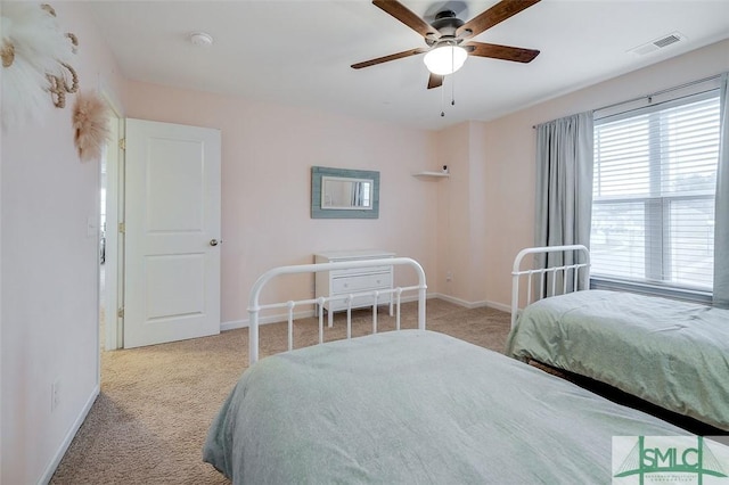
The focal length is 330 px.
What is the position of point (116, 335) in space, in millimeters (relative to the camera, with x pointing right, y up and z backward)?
(-2138, -801, -2855)

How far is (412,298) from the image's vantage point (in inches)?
181

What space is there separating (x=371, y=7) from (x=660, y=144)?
8.42 ft

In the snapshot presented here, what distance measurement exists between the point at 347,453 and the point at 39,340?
57.9 inches

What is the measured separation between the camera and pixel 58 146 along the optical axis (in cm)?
155

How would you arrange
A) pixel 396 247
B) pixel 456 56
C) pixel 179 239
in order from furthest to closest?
pixel 396 247 → pixel 179 239 → pixel 456 56

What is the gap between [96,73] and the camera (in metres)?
2.11

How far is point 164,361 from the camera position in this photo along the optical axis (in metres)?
2.63

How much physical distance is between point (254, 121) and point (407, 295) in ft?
9.53

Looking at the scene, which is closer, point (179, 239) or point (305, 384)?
point (305, 384)

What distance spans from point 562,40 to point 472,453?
2753 millimetres

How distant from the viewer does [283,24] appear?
7.11 ft

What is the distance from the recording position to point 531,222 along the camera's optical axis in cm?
377

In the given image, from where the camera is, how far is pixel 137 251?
2.88 metres

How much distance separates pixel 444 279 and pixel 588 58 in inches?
115

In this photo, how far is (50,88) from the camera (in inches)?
52.9

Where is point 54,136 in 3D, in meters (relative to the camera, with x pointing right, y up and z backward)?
(-1.42, 0.49, -1.51)

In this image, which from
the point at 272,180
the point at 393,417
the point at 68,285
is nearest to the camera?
the point at 393,417

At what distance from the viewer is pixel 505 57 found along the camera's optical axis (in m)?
2.11

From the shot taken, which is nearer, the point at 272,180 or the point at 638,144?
the point at 638,144

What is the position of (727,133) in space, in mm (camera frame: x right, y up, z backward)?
(2506, 751, -2285)

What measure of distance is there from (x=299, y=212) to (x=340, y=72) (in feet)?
5.16

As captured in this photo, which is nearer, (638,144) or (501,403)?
(501,403)
